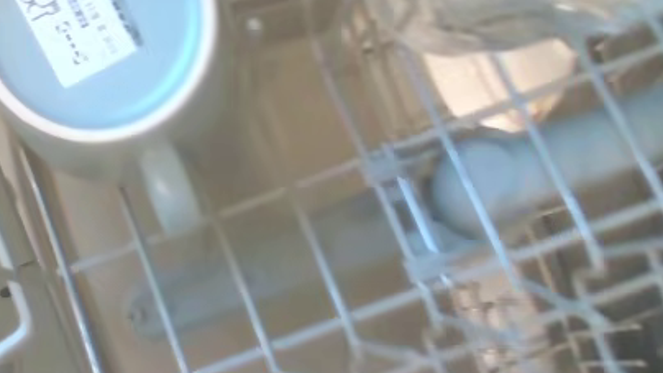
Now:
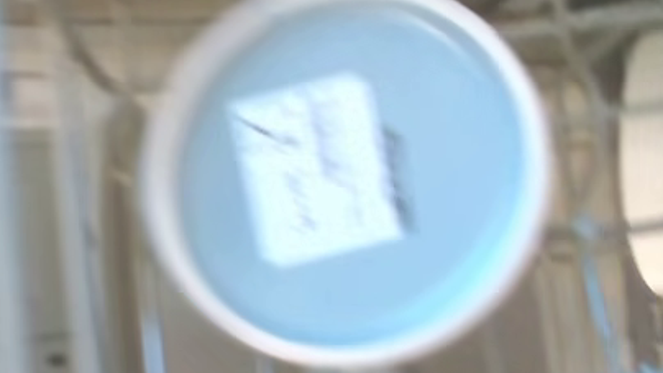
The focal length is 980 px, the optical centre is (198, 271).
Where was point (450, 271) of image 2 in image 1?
[168, 61]
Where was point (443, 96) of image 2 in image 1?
out of view
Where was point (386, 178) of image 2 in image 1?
[116, 14]
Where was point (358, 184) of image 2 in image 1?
[100, 22]
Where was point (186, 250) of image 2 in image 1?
[2, 87]
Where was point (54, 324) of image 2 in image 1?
out of view
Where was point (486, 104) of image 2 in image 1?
out of view
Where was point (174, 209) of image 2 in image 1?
out of view
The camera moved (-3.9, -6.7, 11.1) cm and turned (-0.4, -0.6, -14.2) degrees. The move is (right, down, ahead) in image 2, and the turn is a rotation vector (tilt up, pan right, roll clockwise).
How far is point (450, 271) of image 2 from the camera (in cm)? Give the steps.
Match in image 1: (168, 61)
Lens distortion: small
With the camera's turn undone = (168, 61) rotated by (0.4, 0.6, 14.2) degrees = (231, 54)
Disparity in x = 231 - 450 = -219 px
Pixels from centre = 231 - 198 = 33 px
Depth = (focal length * move right - pixels from centre * move ahead) / disparity = (980 * (-3.9) - 33 * 11.1) / (-219) = (-3822 - 366.3) / (-219) = -4188.3 / (-219) = 19.1 cm
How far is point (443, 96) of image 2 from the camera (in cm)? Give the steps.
Match in image 1: out of view, so can't triangulate
Depth by eye: about 19.2 cm
